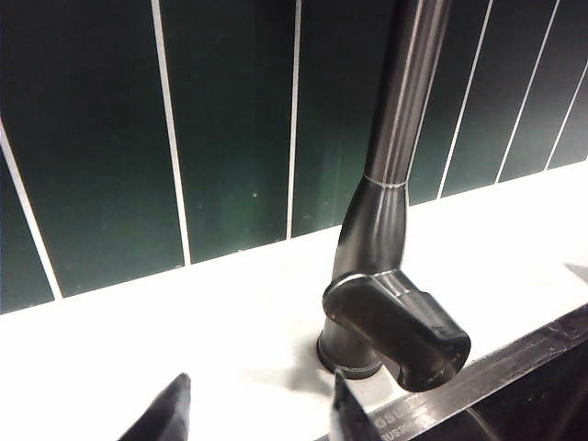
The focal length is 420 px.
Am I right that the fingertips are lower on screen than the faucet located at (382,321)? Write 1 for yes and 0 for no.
1

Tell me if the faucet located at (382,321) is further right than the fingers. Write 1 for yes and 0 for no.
1

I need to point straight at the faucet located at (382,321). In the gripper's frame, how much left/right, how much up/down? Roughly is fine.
right: 4 cm, down: 4 cm

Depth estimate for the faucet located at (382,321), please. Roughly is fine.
17 cm

